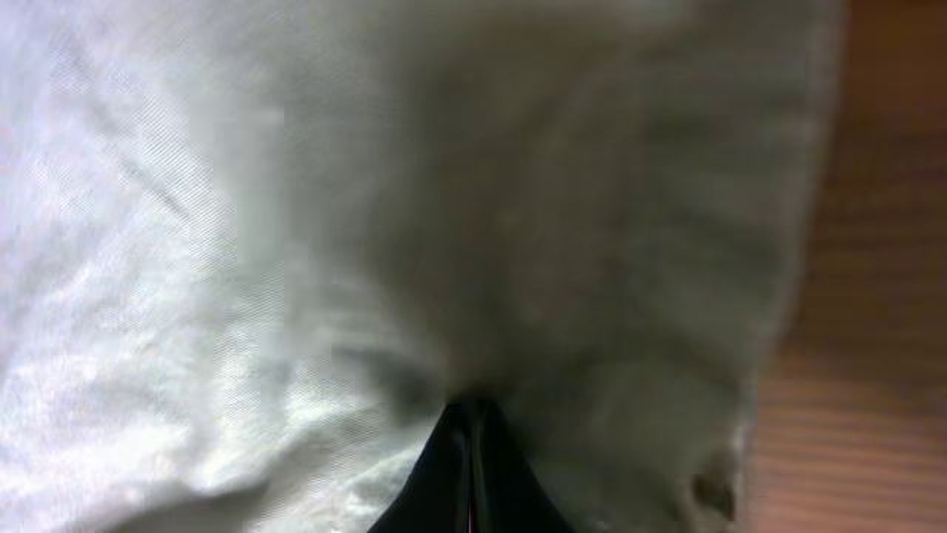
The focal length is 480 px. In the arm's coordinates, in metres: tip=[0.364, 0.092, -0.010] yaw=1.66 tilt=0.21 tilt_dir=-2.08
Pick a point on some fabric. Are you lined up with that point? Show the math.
Fabric: pixel (370, 206)
Spot straight below the gripper: (471, 430)
Offset right in the picture ≈ -0.019 m
Offset up in the picture ≈ 0.046 m
Picture right, in the arm's axes = (cos(yaw), sin(yaw)) = (cos(1.66), sin(1.66)) = (-0.089, 0.996)
Picture up, in the arm's axes = (-sin(yaw), cos(yaw)) = (-0.996, -0.089)
Move = offset right · picture right + offset up · picture up = -0.019 · (-0.089, 0.996) + 0.046 · (-0.996, -0.089) = (-0.044, -0.023) m
Target = tip + move = (0.364, 0.092) + (-0.044, -0.023) = (0.320, 0.069) m
Distance to move = √((-0.044)² + (-0.023)²) = 0.050 m
Lined up (within 0.02 m)? 0.050 ≥ 0.02, so no
